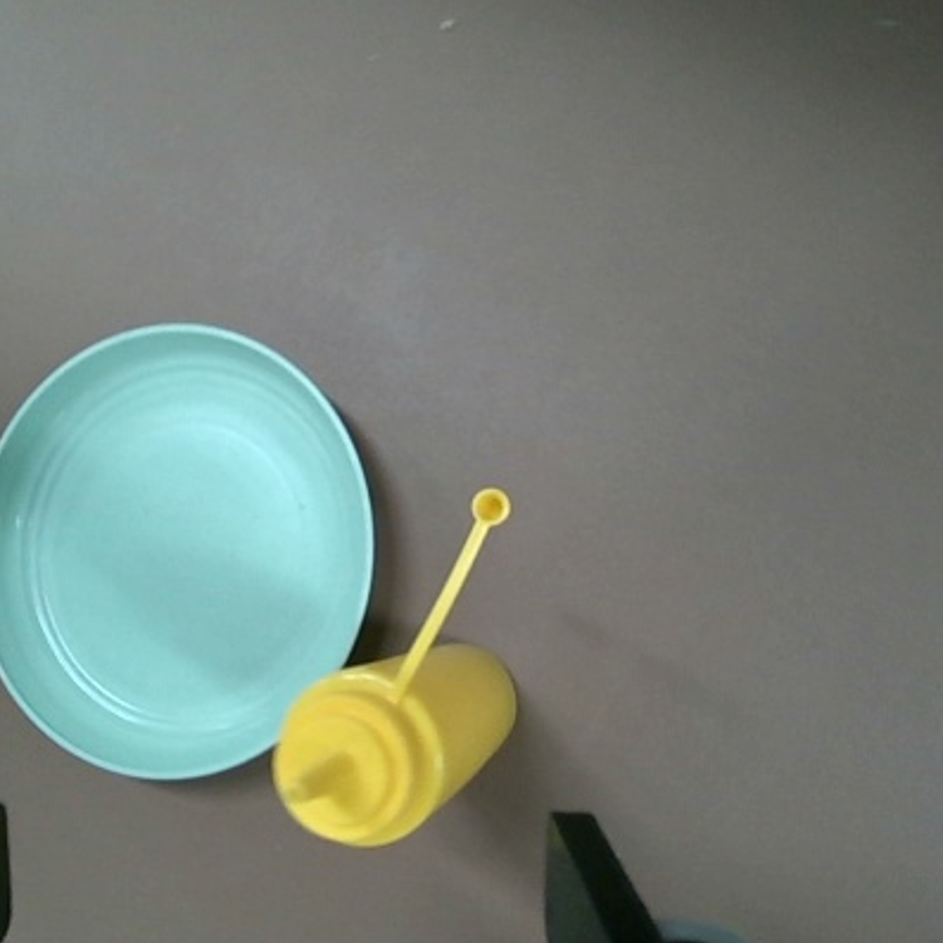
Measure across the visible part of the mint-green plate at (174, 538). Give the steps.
Real size ≈ 19.7 cm
Edges: (172, 326), (172, 777)
Apparent size = 777 - 326 = 451 px
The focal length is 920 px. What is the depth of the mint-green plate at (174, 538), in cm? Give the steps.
Depth = focal length · real size / apparent size = 920 · 19.7 / 451 = 40.2 cm
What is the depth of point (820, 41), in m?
0.361
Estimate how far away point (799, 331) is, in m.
0.352
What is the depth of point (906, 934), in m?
0.320
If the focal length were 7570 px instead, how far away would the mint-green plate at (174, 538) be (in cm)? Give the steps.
Depth = focal length · real size / apparent size = 7570 · 19.7 / 451 = 330.7 cm
